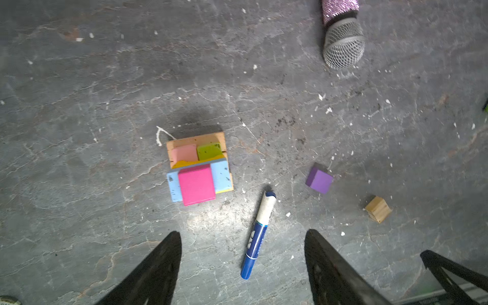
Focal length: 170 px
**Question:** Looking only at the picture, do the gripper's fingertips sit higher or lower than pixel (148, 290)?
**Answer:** Higher

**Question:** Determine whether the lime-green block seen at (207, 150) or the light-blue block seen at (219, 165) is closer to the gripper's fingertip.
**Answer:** light-blue block

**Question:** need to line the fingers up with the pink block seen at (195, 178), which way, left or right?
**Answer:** left

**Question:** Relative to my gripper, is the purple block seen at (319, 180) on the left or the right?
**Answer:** right

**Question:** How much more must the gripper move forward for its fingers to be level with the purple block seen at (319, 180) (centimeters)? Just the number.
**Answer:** 15.0

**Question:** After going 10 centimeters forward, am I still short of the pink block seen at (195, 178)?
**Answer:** No

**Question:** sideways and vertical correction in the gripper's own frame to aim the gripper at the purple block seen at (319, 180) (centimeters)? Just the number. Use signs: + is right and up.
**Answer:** (12.0, -7.7)

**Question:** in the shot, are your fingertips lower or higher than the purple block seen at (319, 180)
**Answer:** Lower

